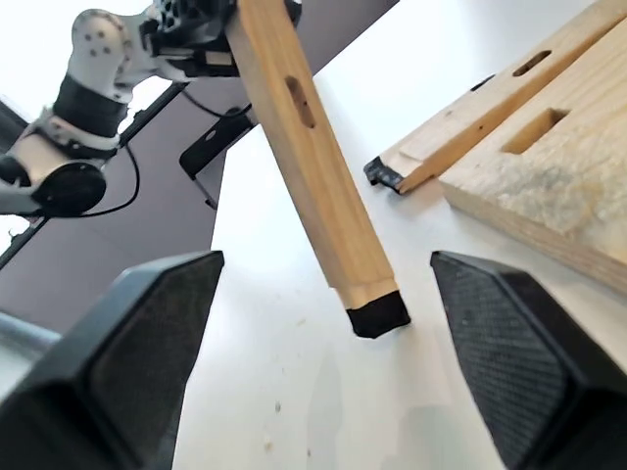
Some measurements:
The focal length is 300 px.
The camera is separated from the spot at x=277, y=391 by 18.5 centimetres.
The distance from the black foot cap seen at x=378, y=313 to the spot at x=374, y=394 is 4.0 centimetres.
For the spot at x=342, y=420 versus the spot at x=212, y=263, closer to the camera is the spot at x=212, y=263.
